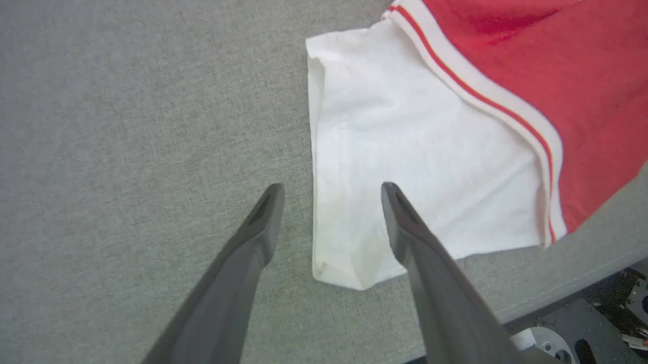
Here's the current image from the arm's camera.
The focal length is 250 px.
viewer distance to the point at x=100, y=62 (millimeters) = 140
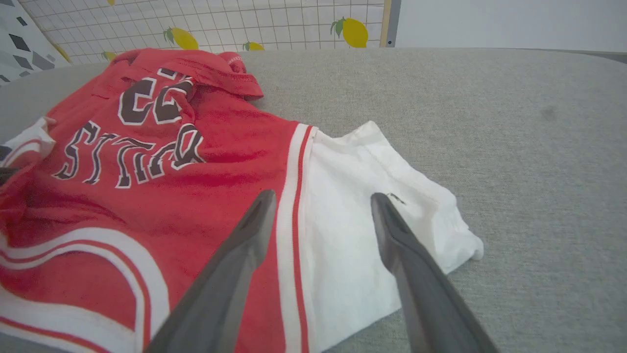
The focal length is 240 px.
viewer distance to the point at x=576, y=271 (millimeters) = 130
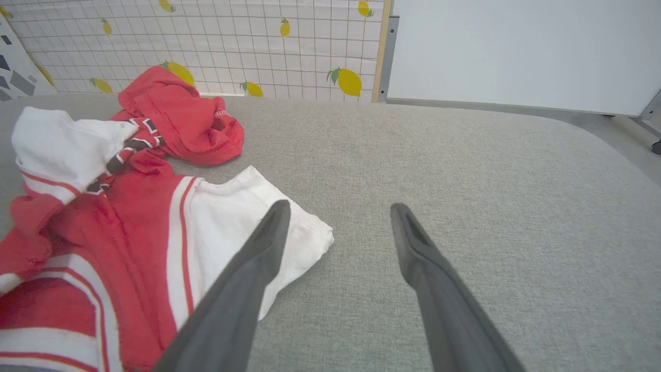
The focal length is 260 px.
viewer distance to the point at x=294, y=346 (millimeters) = 152
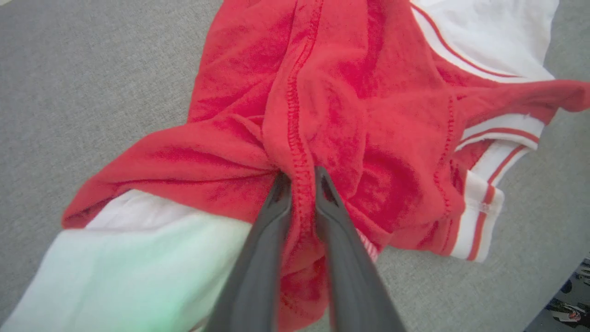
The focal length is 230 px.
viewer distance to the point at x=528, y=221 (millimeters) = 139
